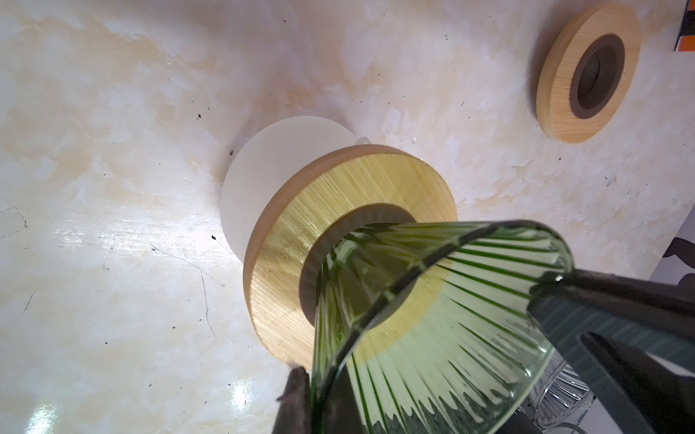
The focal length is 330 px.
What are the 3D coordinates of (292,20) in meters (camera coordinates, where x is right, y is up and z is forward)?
(-0.032, 0.104, 0.179)

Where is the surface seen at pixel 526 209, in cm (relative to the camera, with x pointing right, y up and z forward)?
(17.9, 0.9, 35.9)

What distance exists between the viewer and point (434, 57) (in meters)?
0.234

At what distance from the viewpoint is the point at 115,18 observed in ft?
0.462

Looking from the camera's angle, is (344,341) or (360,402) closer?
(344,341)

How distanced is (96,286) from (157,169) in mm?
77

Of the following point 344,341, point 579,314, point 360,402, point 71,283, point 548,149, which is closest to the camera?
point 344,341

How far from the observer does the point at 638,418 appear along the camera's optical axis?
11.5 cm

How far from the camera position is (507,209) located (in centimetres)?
34.3

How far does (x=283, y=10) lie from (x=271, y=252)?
0.132 m

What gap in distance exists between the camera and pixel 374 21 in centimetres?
20.2

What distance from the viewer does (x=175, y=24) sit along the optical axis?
0.502 feet

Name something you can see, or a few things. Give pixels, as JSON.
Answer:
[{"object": "white cup", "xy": [264, 175]}, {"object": "spare wooden ring", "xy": [555, 89]}]

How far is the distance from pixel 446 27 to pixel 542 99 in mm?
103

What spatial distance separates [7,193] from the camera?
146 millimetres

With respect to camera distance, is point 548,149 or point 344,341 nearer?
point 344,341

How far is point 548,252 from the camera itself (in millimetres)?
117

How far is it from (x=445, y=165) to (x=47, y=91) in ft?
0.860
